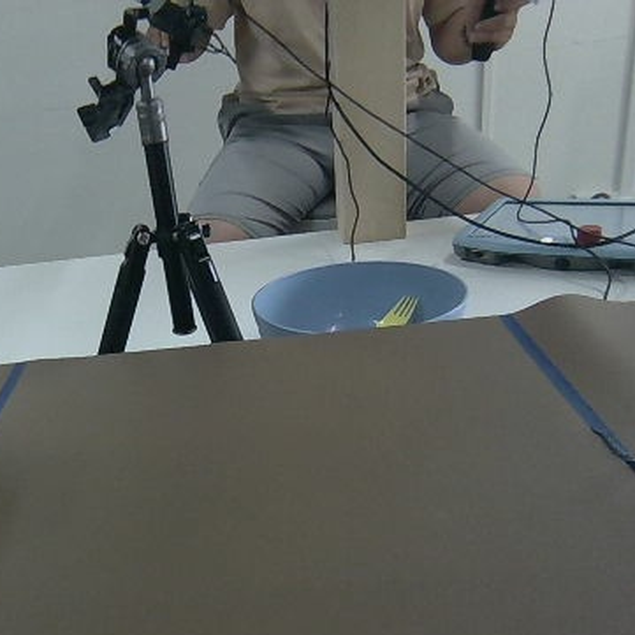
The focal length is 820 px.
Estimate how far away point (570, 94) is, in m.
2.309
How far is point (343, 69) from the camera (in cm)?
111.4
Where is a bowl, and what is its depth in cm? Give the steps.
Pixel: (336, 298)
Edge pixels: (252, 306), (463, 285)
Span in the image = √((463 - 252)² + (306 - 285)²) = 212 px
Physical span ≈ 19.5 cm
Depth = focal length × physical span / span in the image = 820 × 19.5 / 212 = 75.4 cm
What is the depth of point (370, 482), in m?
0.467
